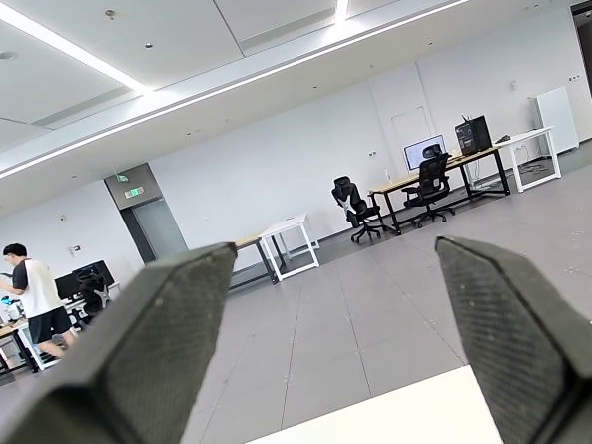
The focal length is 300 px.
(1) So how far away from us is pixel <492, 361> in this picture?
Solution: Around 6.6cm.
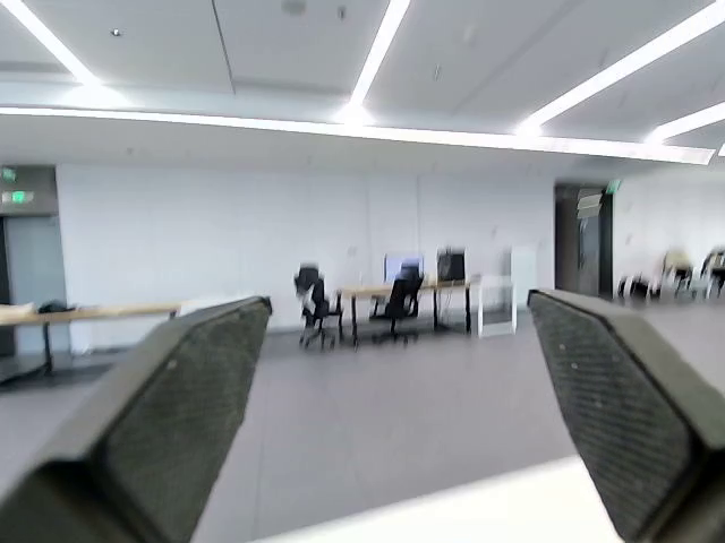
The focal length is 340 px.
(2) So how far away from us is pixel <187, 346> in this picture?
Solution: Around 6.2cm.
